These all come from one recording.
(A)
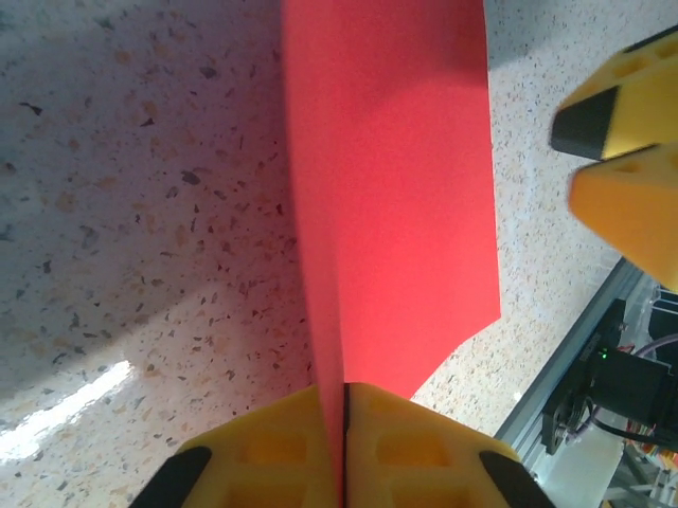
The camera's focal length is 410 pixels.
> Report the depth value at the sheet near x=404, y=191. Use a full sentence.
The sheet near x=404, y=191 has a depth from the camera of 6.5 inches.
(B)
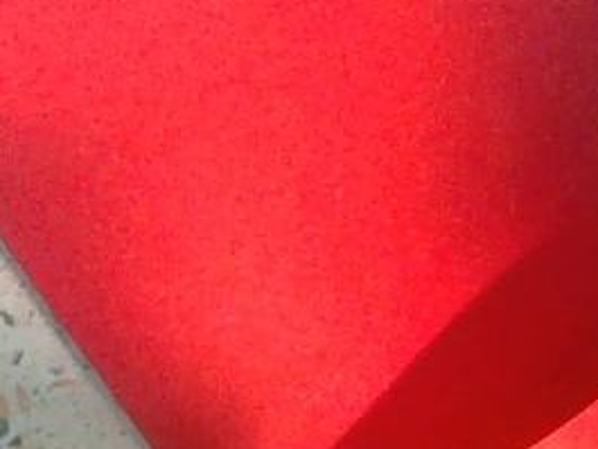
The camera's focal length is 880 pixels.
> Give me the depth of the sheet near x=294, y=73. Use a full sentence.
Seen from the camera, the sheet near x=294, y=73 lies at a depth of 3.6 inches.
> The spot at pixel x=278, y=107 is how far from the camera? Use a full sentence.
Relative to the camera, the spot at pixel x=278, y=107 sits at a depth of 3.6 inches.
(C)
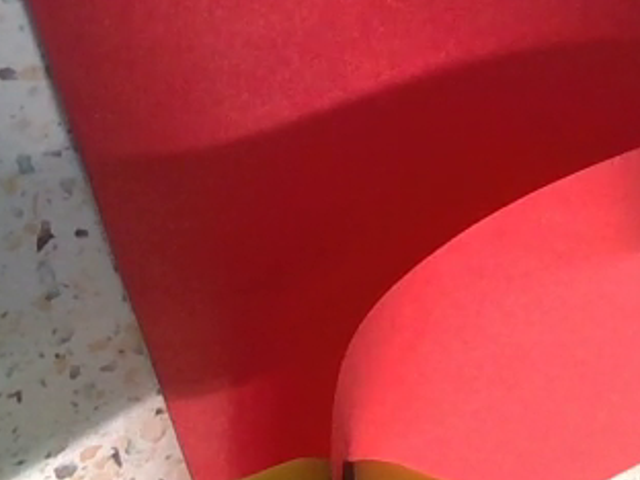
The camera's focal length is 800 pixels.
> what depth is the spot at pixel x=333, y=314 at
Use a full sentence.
The spot at pixel x=333, y=314 has a depth from the camera of 4.4 inches.
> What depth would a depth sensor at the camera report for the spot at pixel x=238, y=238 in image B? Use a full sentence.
In camera coordinates, the spot at pixel x=238, y=238 in image B has a depth of 3.6 inches.
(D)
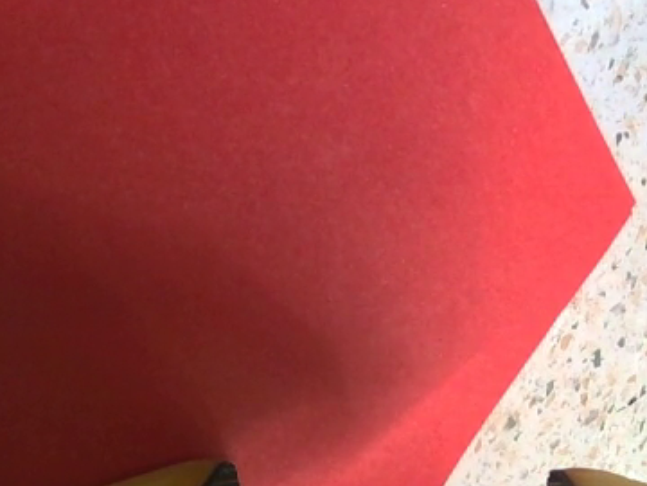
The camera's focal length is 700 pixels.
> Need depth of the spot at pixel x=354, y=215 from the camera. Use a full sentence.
The spot at pixel x=354, y=215 sits 3.7 inches from the camera.
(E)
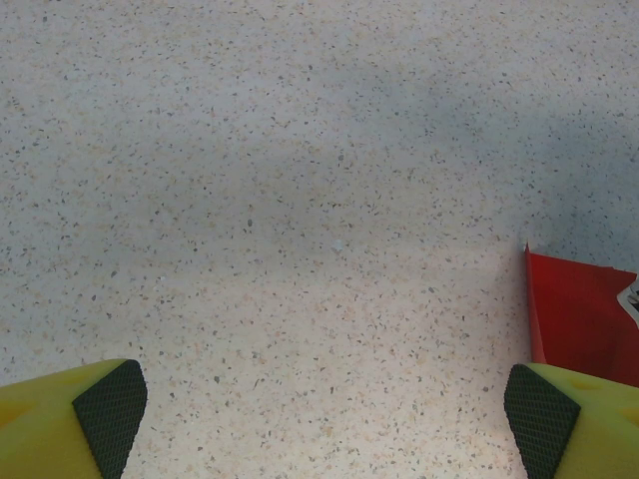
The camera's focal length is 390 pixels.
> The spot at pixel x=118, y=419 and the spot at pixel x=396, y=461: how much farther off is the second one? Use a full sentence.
The spot at pixel x=396, y=461 is farther from the camera than the spot at pixel x=118, y=419 by 6.3 inches.
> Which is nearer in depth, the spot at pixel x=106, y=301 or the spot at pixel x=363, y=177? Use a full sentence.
Weighing the spot at pixel x=106, y=301 against the spot at pixel x=363, y=177 for camera distance, the nearer is the spot at pixel x=106, y=301.
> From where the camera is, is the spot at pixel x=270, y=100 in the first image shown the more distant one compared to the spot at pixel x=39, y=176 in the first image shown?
yes
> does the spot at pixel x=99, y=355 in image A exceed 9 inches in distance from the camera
no
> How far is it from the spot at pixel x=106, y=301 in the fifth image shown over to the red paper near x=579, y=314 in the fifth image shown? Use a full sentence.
Taking depth into account, the spot at pixel x=106, y=301 in the fifth image shown and the red paper near x=579, y=314 in the fifth image shown are 12.9 inches apart.
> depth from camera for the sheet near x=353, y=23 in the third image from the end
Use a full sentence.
The sheet near x=353, y=23 in the third image from the end lies at roughly 3.9 inches from the camera.
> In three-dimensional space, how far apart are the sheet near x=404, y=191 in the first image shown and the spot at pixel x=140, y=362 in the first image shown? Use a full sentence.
Going straight from the sheet near x=404, y=191 in the first image shown to the spot at pixel x=140, y=362 in the first image shown covers 4.3 inches.
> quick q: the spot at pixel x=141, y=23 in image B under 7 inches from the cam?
yes
